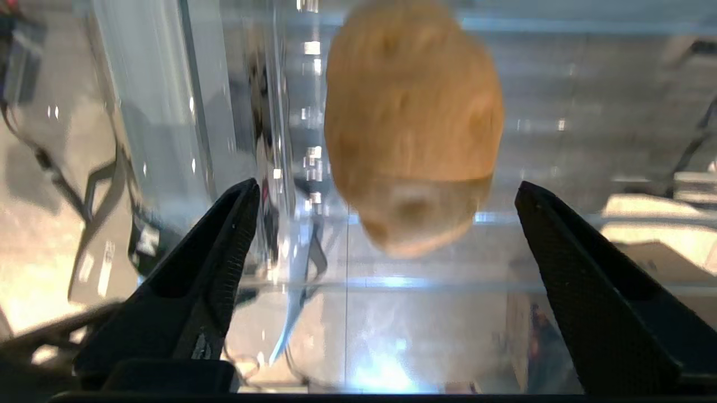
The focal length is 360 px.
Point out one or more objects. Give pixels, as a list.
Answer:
- potato (412,128)

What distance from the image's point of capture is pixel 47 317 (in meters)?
1.391
